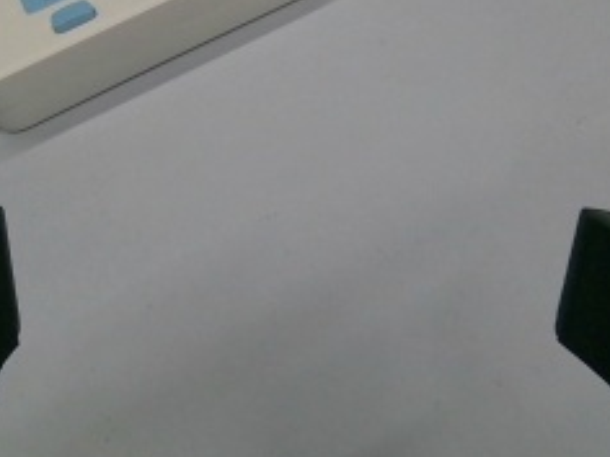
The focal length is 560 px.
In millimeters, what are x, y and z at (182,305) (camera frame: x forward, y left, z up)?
(177, 40, -25)

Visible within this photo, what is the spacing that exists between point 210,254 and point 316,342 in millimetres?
47

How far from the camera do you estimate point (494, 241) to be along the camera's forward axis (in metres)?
0.180

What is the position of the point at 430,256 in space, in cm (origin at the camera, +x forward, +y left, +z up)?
(17.9, -3.8, -0.9)

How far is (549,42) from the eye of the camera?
0.731ft

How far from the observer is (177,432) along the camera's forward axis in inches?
6.15

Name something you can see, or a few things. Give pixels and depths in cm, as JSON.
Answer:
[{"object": "power strip", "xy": [138, 1], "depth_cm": 22.0}]

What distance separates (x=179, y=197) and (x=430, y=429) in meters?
0.112

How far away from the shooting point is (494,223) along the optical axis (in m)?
0.183

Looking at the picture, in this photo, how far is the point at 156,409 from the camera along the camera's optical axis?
160 mm

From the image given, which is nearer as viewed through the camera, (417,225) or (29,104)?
(417,225)

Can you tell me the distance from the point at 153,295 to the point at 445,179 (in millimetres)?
105

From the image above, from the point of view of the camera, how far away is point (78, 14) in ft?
0.706

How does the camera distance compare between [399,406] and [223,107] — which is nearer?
[399,406]

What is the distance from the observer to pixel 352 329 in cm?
16.8

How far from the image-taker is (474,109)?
20.9 cm

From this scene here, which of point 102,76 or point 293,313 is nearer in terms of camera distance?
point 293,313
